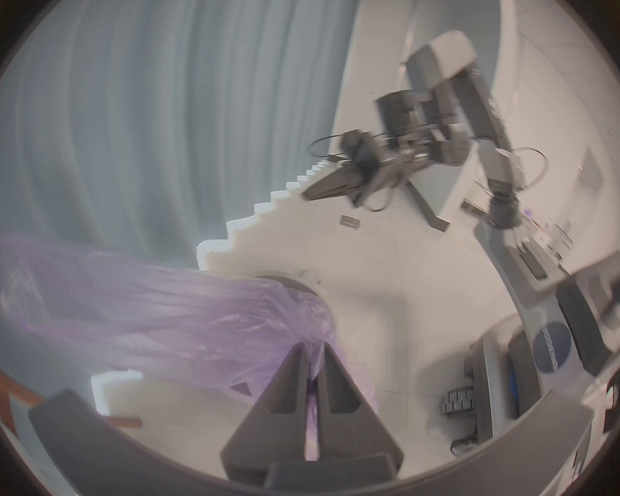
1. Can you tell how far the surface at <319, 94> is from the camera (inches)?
40.6 inches.
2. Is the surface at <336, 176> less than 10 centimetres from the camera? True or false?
False.
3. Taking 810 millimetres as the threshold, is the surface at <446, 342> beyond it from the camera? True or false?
False.
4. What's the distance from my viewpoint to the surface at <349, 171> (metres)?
0.205 metres.
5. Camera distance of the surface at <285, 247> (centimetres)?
75.7 centimetres.
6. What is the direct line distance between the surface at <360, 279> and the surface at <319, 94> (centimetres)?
128.8 centimetres.
